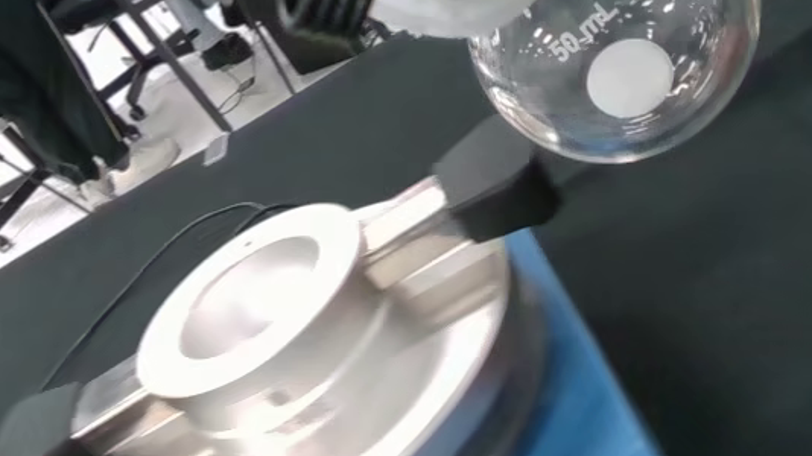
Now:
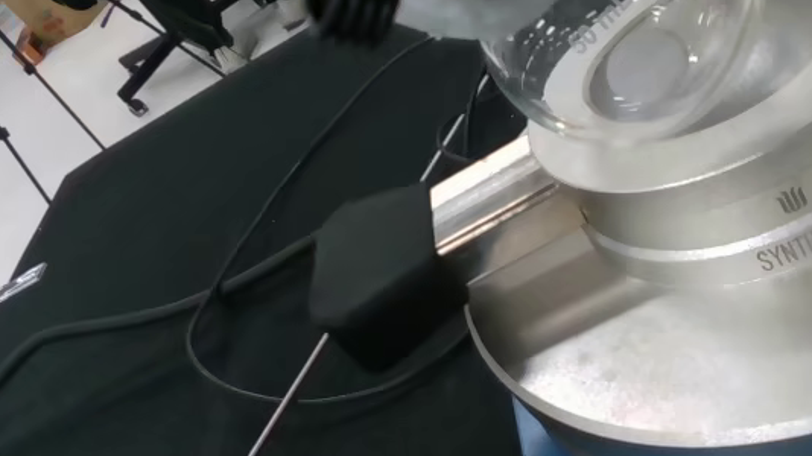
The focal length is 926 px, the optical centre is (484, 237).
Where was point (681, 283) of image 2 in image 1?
[231, 451]
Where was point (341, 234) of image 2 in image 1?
[20, 422]
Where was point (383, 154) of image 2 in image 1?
hidden
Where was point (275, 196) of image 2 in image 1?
[67, 358]
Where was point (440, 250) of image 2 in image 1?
[74, 434]
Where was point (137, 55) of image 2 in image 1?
[3, 191]
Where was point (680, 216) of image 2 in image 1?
[216, 409]
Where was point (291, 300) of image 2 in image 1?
hidden
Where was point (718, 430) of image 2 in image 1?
out of view
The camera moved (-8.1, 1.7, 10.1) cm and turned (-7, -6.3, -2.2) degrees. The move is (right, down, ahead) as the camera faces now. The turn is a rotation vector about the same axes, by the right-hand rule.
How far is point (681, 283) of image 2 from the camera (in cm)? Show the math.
Match in image 1: (231, 451)
Lens distortion: small
Corrected for the turn = (231, 451) rotated by (7, 6.3, 2.2) degrees = (336, 323)
Parallax in x = 336 − 681 = -345 px
Pixels from centre = 336 − 484 = -148 px
Depth = (focal length × move right − pixels from centre × move ahead) ÷ parallax = (926 × (-8.1) − (-148) × 10.1) ÷ (-345) = (-7500.6 − (-1494.8)) ÷ (-345) = -6005.8 ÷ (-345) = 17.4 cm
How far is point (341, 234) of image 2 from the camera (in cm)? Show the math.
Match in image 1: (20, 422)
Lens distortion: small
Corrected for the turn = (20, 422) rotated by (7, 6.3, 2.2) degrees = (143, 286)
Parallax in x = 143 − 341 = -198 px
Pixels from centre = 143 − 484 = -341 px
Depth = (focal length × move right − pixels from centre × move ahead) ÷ parallax = (926 × (-8.1) − (-341) × 10.1) ÷ (-198) = (-7500.6 − (-3444.1)) ÷ (-198) = -4056.5 ÷ (-198) = 20.5 cm
